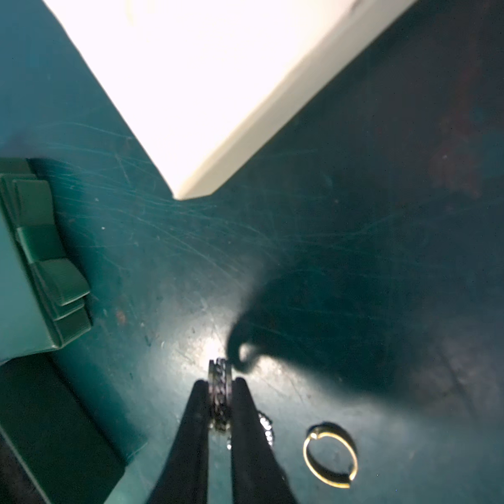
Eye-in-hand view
The fingertips will meet the green box at x=24, y=448 after a gripper-frame move of eighty-nine millimetres to the left, forty-four millimetres down and twelve millimetres forward.
